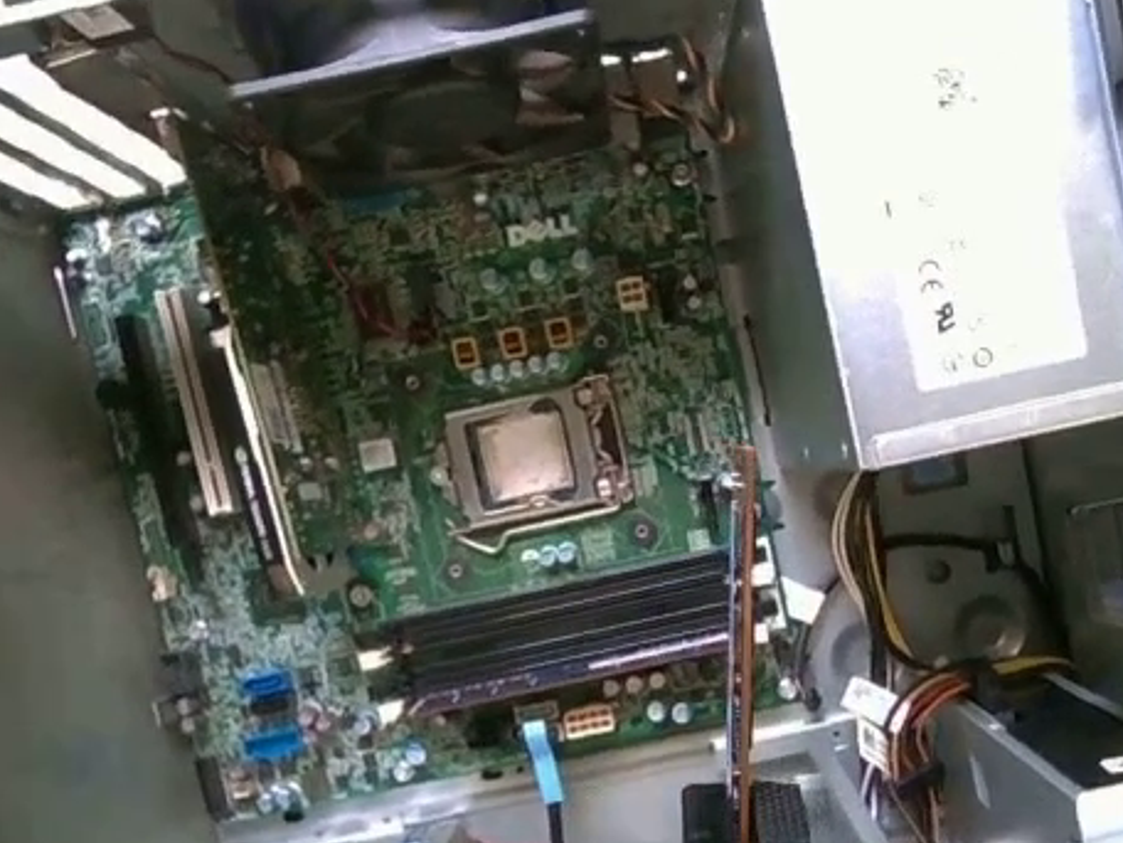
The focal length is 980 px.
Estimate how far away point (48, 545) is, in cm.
33.2
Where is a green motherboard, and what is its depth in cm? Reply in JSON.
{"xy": [483, 378], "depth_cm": 37.2}
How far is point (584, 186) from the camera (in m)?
0.374
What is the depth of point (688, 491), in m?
0.384
